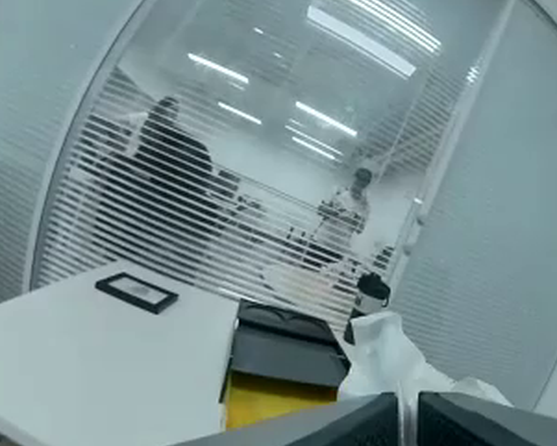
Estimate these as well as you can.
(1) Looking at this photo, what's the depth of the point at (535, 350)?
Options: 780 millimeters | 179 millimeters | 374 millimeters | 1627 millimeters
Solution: 780 millimeters
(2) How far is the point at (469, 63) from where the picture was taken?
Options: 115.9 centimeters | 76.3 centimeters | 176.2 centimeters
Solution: 76.3 centimeters
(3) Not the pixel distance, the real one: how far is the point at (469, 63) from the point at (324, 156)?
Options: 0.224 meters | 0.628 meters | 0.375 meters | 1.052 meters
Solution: 0.628 meters
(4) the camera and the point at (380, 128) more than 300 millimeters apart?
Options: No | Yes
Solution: Yes
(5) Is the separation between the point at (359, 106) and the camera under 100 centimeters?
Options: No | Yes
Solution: Yes
